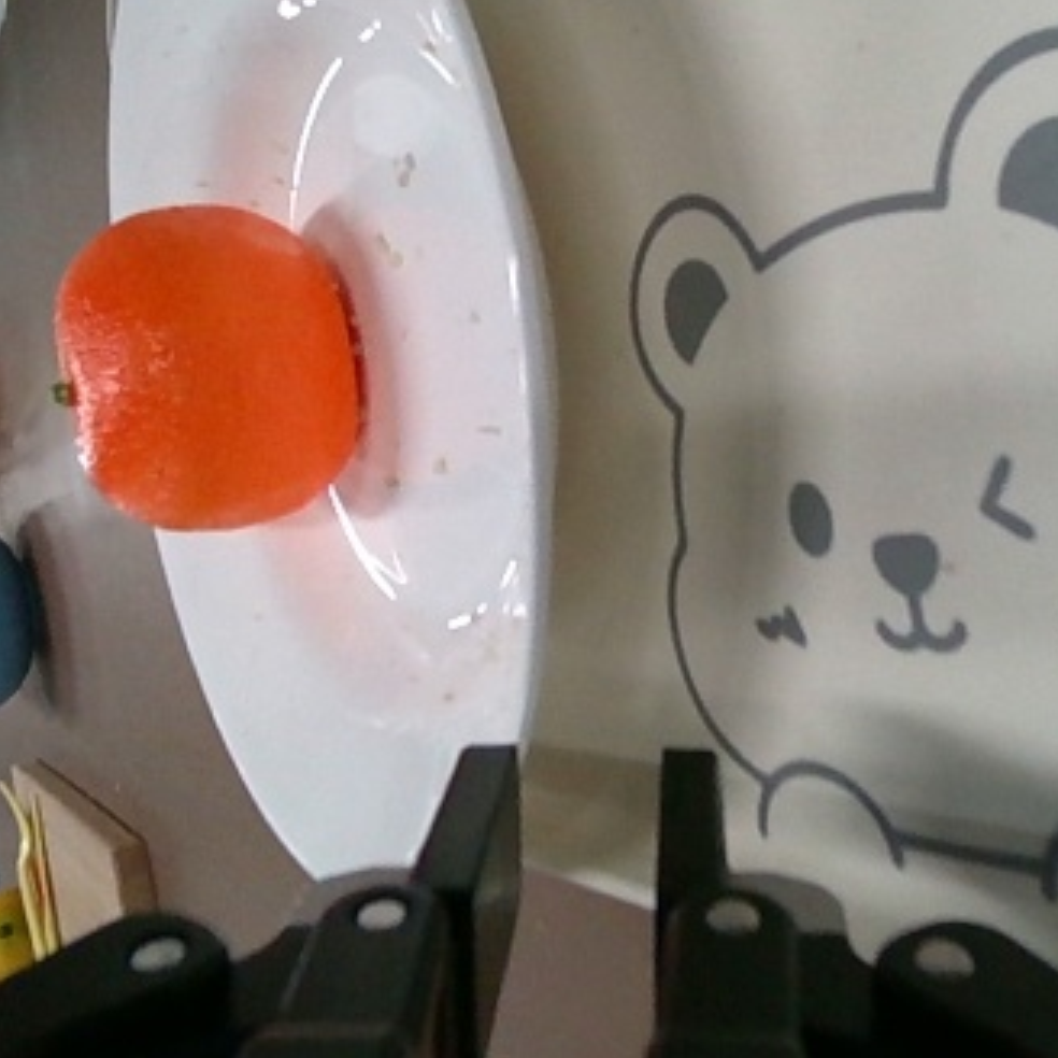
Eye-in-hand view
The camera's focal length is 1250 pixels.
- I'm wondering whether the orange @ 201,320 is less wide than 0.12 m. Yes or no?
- yes
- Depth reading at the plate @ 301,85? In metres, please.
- Its depth is about 0.283 m.
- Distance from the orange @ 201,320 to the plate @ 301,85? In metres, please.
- Roughly 0.060 m in a straight line.
